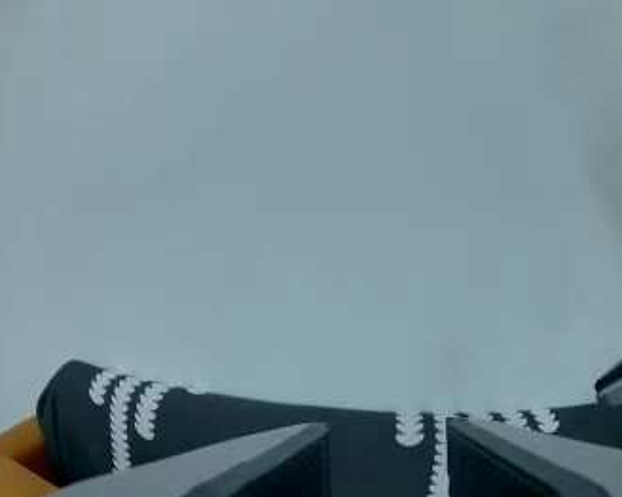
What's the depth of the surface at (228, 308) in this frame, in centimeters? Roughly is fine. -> I'd estimate 51cm.
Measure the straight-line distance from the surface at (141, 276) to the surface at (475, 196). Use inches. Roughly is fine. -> My estimate is 26in.
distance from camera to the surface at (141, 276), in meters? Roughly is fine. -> 0.56m or so.
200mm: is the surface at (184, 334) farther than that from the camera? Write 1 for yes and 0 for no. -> 1
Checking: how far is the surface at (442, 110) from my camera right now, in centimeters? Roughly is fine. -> The depth is 46cm.
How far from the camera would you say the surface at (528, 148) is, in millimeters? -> Looks like 423mm.
